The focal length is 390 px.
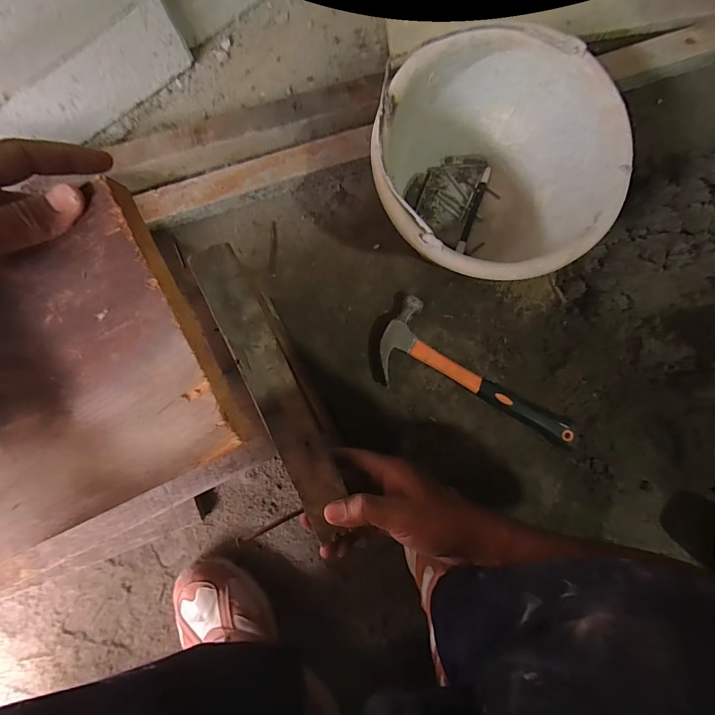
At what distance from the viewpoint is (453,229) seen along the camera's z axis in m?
0.531

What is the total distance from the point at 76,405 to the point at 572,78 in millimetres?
536

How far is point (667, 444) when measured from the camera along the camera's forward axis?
0.516 m

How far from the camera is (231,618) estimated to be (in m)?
0.466

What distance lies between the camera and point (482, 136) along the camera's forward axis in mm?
506

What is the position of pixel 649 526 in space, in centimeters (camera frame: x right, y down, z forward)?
(39.8, 23.1, 52.8)

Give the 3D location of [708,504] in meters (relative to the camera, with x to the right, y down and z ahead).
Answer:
(0.484, 0.203, 0.534)

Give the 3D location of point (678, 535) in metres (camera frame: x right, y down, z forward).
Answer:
(0.445, 0.248, 0.537)

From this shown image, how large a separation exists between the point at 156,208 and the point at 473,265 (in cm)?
39.9

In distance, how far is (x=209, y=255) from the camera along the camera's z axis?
324 millimetres

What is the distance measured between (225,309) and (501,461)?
1.355 ft

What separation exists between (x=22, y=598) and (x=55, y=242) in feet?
1.823

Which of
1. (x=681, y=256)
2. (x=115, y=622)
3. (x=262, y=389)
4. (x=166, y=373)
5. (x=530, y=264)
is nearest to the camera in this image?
(x=166, y=373)

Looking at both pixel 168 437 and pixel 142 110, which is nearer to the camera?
pixel 168 437

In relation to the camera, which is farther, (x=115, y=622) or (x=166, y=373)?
(x=115, y=622)

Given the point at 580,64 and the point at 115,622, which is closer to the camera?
the point at 580,64

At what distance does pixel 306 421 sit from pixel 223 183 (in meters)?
0.346

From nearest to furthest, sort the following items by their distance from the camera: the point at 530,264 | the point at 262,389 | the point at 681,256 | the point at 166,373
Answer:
the point at 166,373, the point at 262,389, the point at 530,264, the point at 681,256

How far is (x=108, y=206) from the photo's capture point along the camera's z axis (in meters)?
0.232

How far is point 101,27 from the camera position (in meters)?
0.443

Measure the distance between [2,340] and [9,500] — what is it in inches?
4.17

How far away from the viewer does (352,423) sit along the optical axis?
520mm

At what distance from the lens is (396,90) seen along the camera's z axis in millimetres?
383
